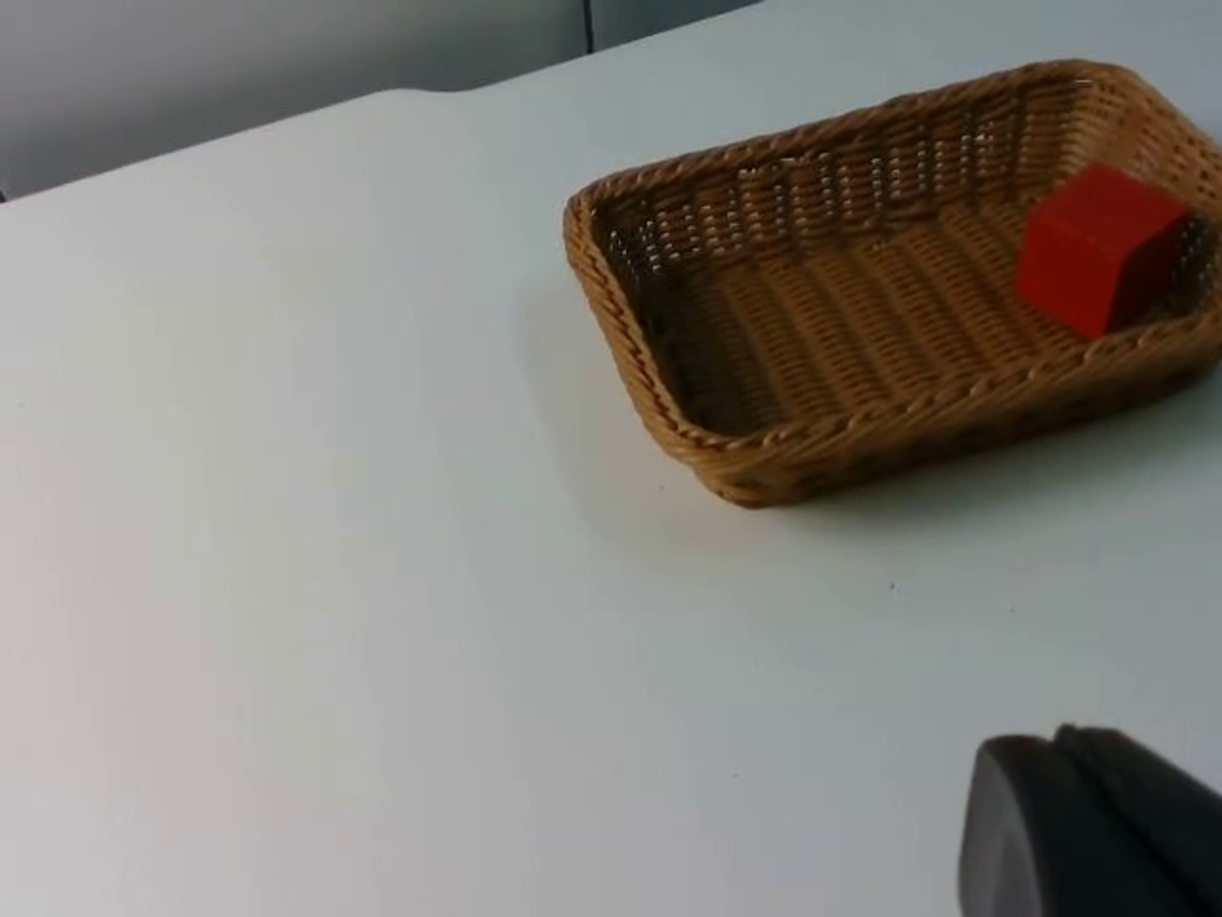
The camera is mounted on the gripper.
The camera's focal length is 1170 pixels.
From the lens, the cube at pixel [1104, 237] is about 528 mm away.
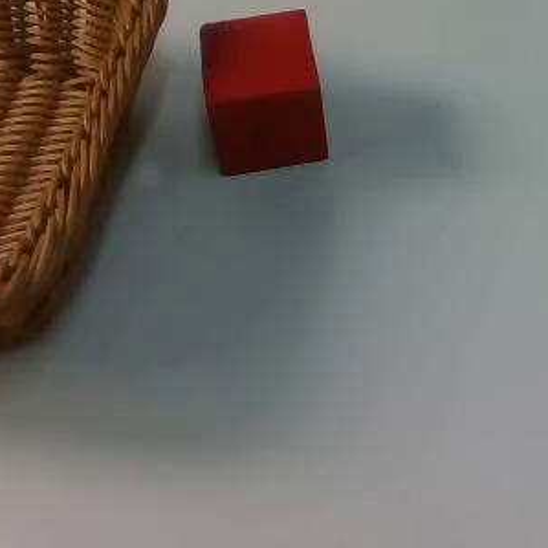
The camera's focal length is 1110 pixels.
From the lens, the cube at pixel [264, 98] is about 462 mm away.
